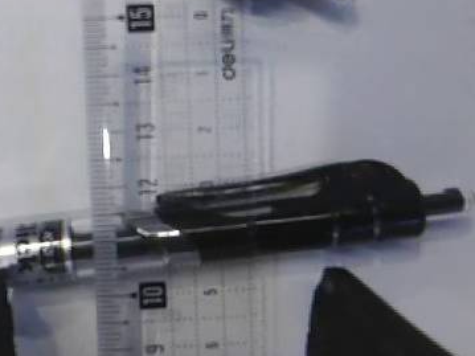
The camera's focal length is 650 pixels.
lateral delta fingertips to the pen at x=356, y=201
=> 3.8cm to the right.
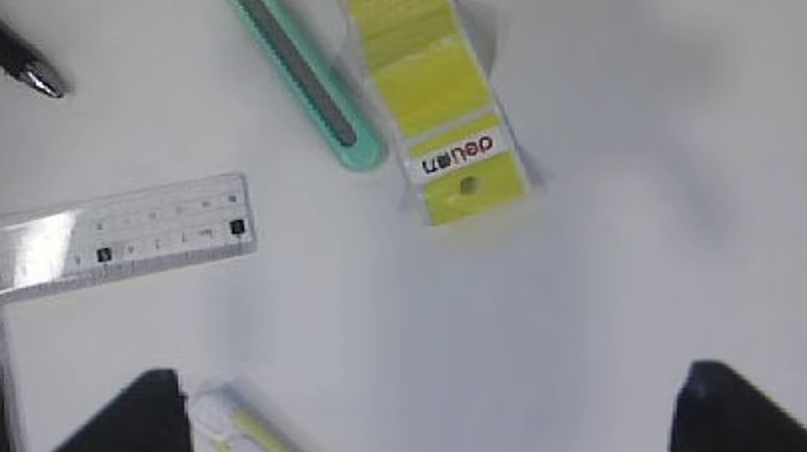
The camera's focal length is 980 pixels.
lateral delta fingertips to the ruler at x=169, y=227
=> 8.9cm to the left.
